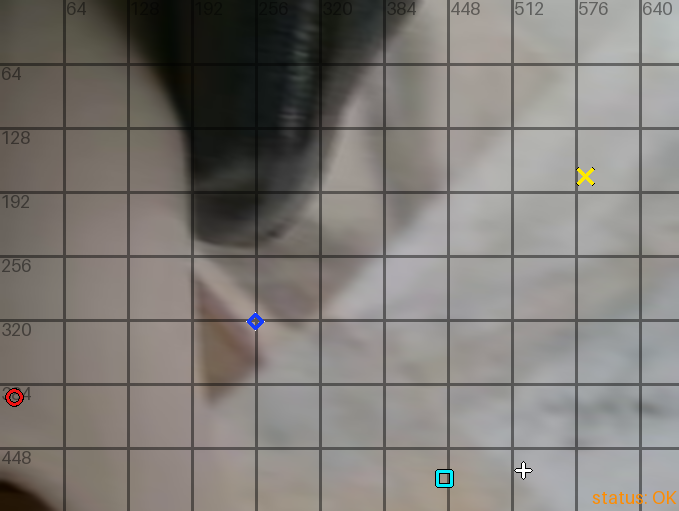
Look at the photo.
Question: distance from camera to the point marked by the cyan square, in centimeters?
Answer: 84.0cm.

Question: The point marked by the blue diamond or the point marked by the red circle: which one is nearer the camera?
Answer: The point marked by the red circle.

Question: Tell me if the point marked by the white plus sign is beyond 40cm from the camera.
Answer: Yes.

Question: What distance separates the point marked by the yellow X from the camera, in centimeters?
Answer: 78.6cm.

